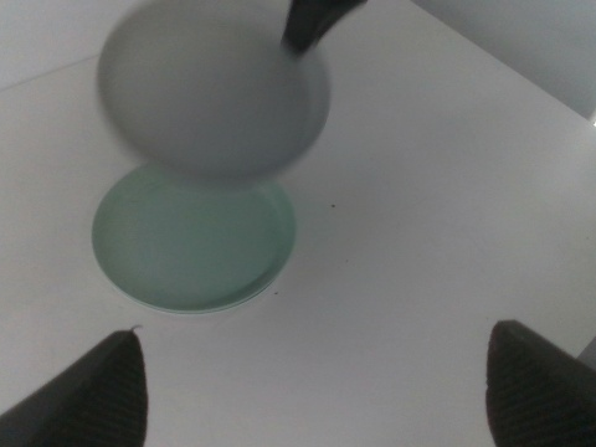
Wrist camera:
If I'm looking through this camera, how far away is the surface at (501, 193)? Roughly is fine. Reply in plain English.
The camera is separated from the surface at (501, 193) by 0.61 meters.
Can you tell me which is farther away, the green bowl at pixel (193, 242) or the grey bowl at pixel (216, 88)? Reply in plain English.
When the green bowl at pixel (193, 242) and the grey bowl at pixel (216, 88) are compared by camera distance, the farther is the green bowl.
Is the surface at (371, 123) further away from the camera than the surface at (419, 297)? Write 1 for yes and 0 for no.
1
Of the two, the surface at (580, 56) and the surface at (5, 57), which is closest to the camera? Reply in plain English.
In this photo, of the surface at (580, 56) and the surface at (5, 57), the one closer to the camera is the surface at (5, 57).
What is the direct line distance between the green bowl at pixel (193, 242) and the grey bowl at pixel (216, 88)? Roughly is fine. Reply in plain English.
A straight line from the green bowl at pixel (193, 242) to the grey bowl at pixel (216, 88) would be 0.17 meters long.
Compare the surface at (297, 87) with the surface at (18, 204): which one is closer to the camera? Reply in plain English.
Weighing the surface at (297, 87) against the surface at (18, 204) for camera distance, the nearer is the surface at (297, 87).
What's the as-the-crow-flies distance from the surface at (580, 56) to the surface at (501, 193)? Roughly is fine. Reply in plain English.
Between the surface at (580, 56) and the surface at (501, 193), the distance is 0.34 meters.
